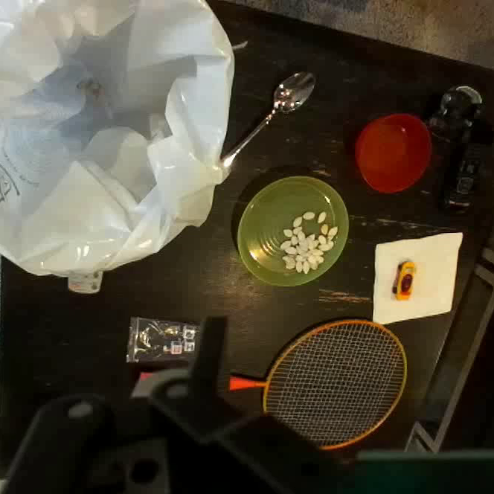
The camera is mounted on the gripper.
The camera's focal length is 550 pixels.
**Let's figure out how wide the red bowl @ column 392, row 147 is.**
Around 11.9 centimetres across.

